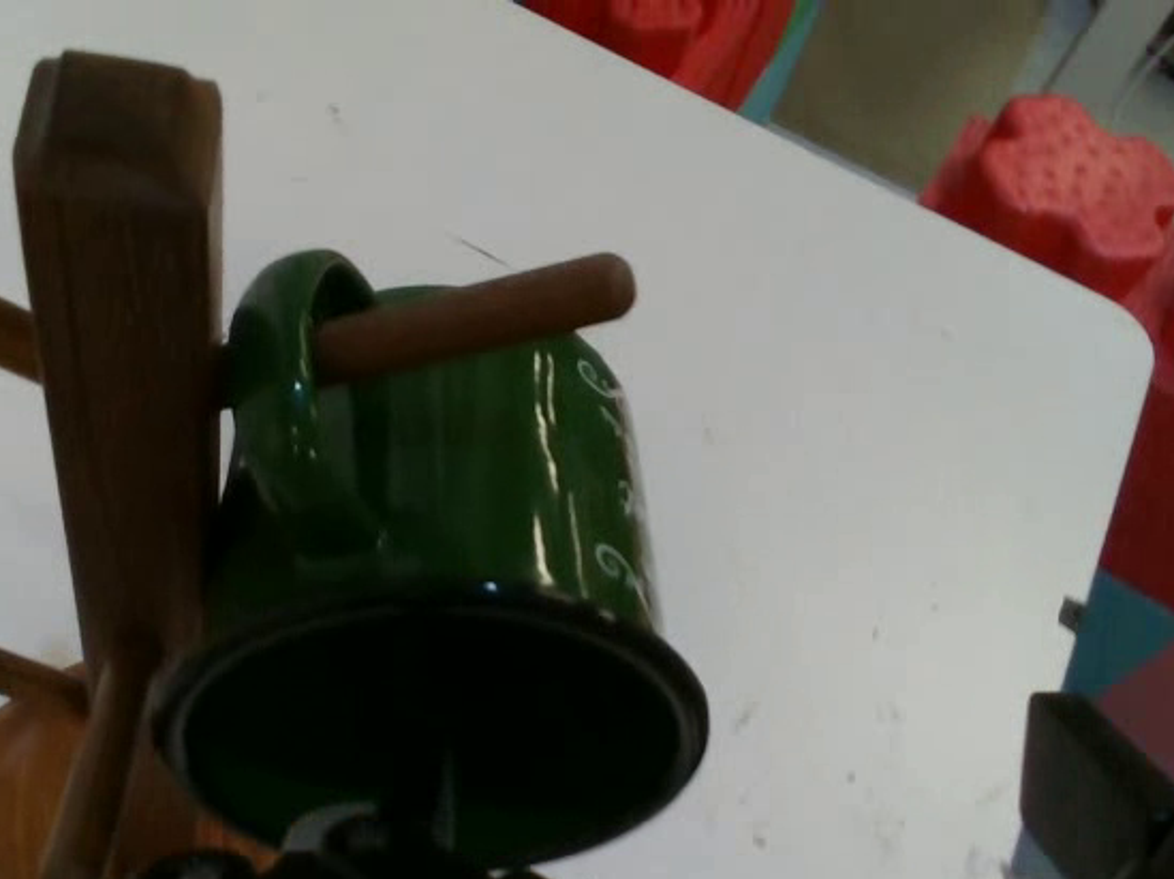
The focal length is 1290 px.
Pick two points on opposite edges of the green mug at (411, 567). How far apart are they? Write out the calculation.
Real size ≈ 7.3 cm
Opposite edges: (214, 531), (653, 613)
Size in the image = √((653 - 214)² + (613 - 531)²) = 447 px
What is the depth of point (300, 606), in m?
0.188
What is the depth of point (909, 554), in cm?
55.4
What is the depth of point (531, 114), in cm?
66.5
